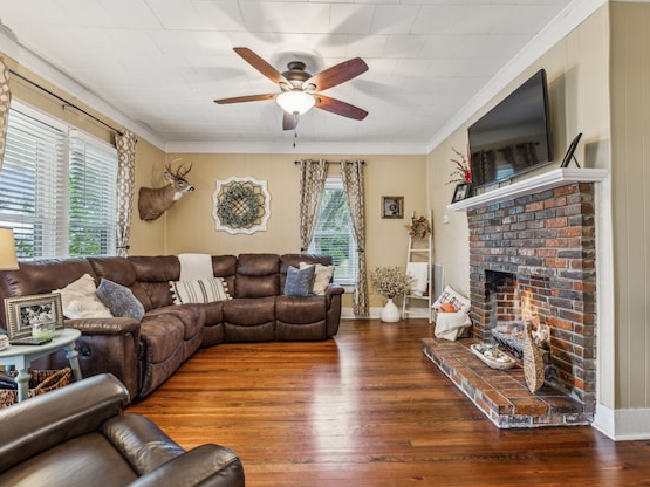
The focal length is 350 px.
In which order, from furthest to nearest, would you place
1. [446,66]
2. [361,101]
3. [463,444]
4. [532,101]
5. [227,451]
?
1. [361,101]
2. [446,66]
3. [532,101]
4. [463,444]
5. [227,451]

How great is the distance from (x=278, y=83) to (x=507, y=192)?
6.24 ft

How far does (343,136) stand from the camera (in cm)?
485

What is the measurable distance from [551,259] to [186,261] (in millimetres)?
3925

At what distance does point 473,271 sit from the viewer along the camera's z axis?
11.8 ft

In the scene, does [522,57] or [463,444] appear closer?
[463,444]

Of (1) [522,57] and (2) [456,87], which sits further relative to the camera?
(2) [456,87]

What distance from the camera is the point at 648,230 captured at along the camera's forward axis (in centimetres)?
203

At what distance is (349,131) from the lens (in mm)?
4650

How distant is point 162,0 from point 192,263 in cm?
301

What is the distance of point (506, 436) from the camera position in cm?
206

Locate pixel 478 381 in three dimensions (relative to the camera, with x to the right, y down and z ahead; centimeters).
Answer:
(111, 99, 252)

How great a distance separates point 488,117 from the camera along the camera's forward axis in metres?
2.96

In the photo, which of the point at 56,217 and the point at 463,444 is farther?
the point at 56,217

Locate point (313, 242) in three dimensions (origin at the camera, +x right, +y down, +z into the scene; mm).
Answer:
(-176, -8, 5390)

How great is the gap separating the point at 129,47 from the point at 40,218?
158cm

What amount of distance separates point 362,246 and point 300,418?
10.5 feet

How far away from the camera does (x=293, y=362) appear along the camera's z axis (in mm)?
3398

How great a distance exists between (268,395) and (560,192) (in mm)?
2467

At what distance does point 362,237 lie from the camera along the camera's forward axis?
521cm

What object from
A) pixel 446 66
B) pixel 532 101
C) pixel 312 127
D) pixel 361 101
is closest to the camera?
pixel 532 101

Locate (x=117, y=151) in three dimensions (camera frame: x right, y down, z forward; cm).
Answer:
(-230, -102, 395)

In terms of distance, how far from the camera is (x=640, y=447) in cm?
192
